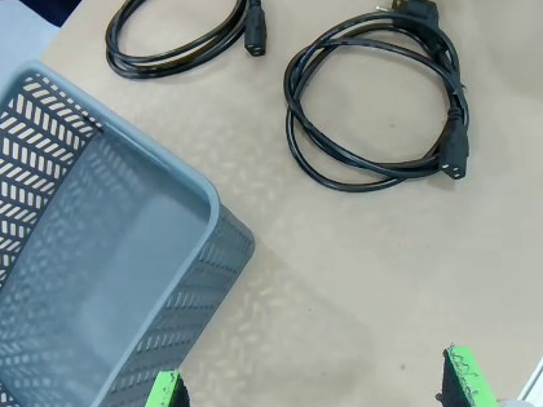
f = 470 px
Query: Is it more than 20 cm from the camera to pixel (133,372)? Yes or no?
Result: yes
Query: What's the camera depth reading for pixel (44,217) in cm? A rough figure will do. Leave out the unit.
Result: 43
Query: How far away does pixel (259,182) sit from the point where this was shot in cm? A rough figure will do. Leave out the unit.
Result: 40
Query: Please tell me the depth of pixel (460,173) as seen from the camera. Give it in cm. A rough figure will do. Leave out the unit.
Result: 33
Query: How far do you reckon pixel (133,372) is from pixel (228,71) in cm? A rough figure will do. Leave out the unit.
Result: 28
